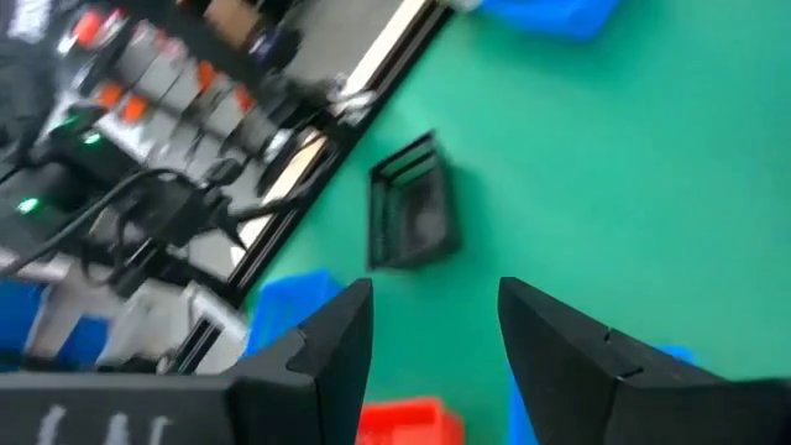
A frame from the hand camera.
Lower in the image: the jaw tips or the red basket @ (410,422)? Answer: The red basket @ (410,422).
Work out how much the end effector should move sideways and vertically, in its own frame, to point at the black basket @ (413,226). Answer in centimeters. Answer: 0.9 centimeters right / 12.6 centimeters down.
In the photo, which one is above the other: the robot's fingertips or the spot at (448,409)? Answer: The robot's fingertips.
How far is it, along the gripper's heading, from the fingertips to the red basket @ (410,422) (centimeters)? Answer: 19.9 centimeters.
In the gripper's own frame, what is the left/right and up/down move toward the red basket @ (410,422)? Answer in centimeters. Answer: 0.2 centimeters right / 25.7 centimeters down.
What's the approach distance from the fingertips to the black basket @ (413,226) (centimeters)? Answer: 38.3 centimeters.
